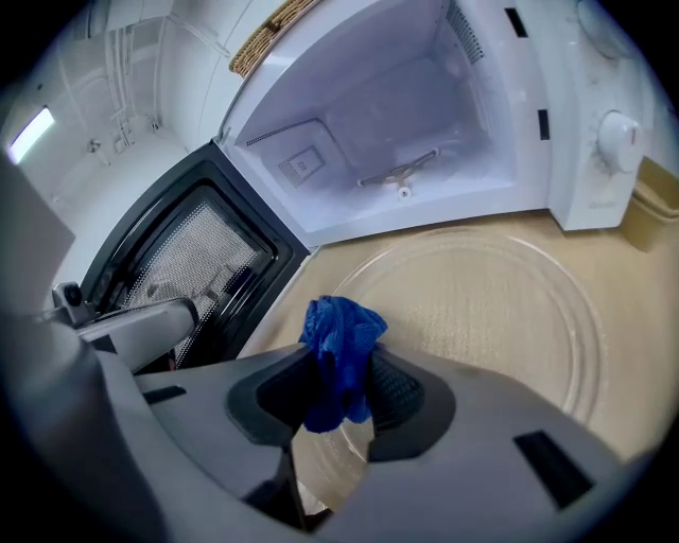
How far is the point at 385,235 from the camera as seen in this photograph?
0.725 feet

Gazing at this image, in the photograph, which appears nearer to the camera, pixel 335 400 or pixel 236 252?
pixel 335 400

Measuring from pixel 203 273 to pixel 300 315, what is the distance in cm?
15.0

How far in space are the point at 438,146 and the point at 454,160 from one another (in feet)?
0.318

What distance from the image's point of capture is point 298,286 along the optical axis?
0.258 meters

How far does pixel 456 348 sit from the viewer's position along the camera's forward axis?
0.310ft

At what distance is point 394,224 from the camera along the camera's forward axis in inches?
7.46

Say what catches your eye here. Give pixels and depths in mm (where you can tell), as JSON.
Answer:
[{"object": "bunched blue cloth", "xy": [341, 340], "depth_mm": 91}, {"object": "tan container", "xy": [653, 202]}, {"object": "glass turntable plate", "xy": [499, 317]}, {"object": "wooden table", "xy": [637, 349]}]

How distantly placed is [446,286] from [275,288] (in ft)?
0.764

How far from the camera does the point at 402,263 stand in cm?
17.4

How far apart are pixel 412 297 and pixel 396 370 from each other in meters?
0.084

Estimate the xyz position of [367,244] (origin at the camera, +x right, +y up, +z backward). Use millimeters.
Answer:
(38, 35, -232)

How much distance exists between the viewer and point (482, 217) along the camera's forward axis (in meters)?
0.144

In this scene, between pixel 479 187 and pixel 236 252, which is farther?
pixel 236 252

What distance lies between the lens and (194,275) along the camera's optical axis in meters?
0.173

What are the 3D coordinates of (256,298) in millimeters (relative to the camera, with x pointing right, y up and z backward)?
(-131, -46, -227)

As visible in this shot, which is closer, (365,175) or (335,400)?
(335,400)

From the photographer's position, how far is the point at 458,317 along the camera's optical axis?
0.351ft
